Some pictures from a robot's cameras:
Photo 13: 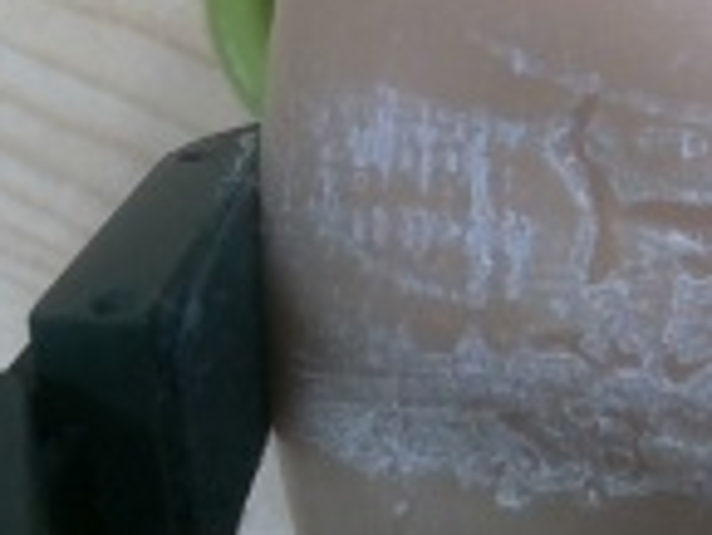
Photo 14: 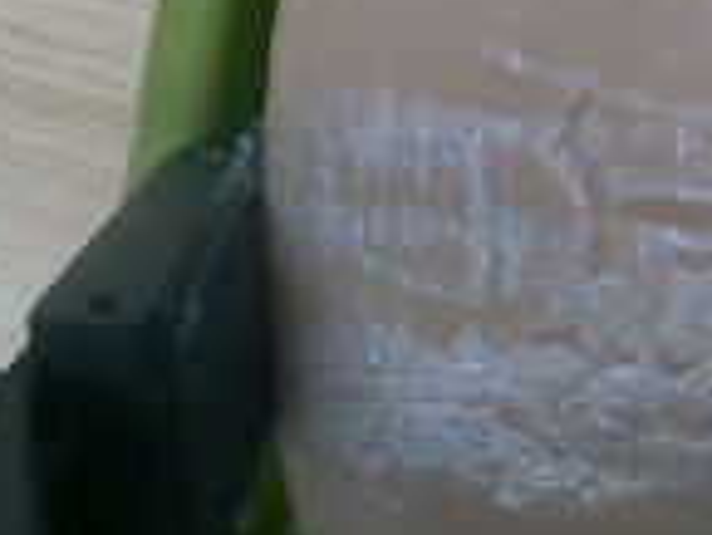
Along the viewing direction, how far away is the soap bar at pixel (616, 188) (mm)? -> 62 mm
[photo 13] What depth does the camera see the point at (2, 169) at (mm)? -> 179 mm
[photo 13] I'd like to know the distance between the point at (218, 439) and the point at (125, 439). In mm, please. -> 8 mm
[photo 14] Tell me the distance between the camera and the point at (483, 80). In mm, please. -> 62 mm
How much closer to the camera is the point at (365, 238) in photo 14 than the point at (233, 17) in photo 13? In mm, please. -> 62 mm
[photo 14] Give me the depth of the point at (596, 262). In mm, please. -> 64 mm
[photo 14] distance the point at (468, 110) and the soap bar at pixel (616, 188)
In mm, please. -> 10 mm
